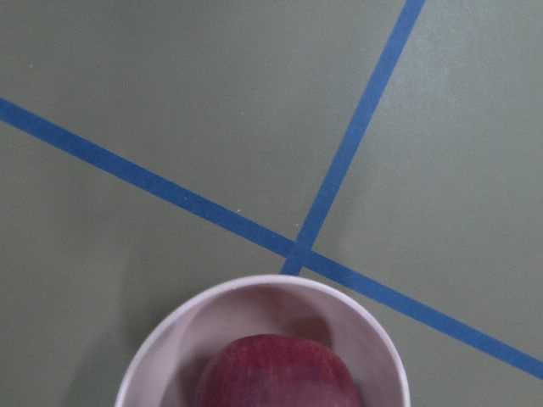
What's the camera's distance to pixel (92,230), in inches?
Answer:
About 7.9 inches.
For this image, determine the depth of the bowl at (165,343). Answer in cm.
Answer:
About 18.5 centimeters.
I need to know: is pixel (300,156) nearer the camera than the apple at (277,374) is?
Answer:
No.
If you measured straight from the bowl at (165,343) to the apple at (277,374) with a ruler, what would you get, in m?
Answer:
About 0.059 meters.
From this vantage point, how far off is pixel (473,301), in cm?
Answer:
About 23.3 centimeters.
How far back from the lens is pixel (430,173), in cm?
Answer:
About 22.6 centimeters.
